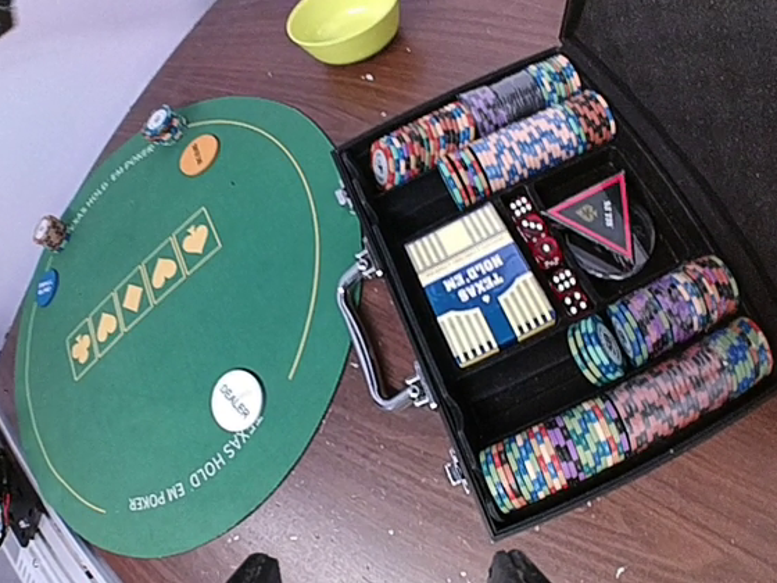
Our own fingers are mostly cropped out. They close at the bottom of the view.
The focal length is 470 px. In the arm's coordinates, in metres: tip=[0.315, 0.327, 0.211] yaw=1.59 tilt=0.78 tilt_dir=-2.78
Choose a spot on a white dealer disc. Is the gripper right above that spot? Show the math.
White dealer disc: pixel (236, 397)
Where the gripper would land: (480, 512)
Gap right in the picture ≈ -0.181 m
Gap up in the picture ≈ 0.081 m
Picture right, in the arm's axes = (cos(yaw), sin(yaw)) = (cos(1.59), sin(1.59)) = (-0.019, 1.000)
Picture up, in the arm's axes = (-sin(yaw), cos(yaw)) = (-1.000, -0.019)
Move = gap right · picture right + gap up · picture up = -0.181 · (-0.019, 1.000) + 0.081 · (-1.000, -0.019) = (-0.078, -0.183) m
Goal = tip + move = (0.315, 0.327) + (-0.078, -0.183) = (0.237, 0.144) m
Length of the move = √((-0.078)² + (-0.183)²) = 0.199 m
Lined up (within 0.02 m)? 0.199 ≥ 0.02, so no
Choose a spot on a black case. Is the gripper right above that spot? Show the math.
Black case: pixel (701, 77)
Where the gripper would land: (480, 512)
Gap right in the picture ≈ 0.165 m
Gap up in the picture ≈ 0.219 m
Picture right, in the arm's axes = (cos(yaw), sin(yaw)) = (cos(1.59), sin(1.59)) = (-0.019, 1.000)
Picture up, in the arm's axes = (-sin(yaw), cos(yaw)) = (-1.000, -0.019)
Move = gap right · picture right + gap up · picture up = 0.165 · (-0.019, 1.000) + 0.219 · (-1.000, -0.019) = (-0.222, 0.161) m
Goal = tip + move = (0.315, 0.327) + (-0.222, 0.161) = (0.093, 0.488) m
Length of the move = √((-0.222)² + 0.161²) = 0.274 m
Lined up (within 0.02 m)? 0.274 ≥ 0.02, so no
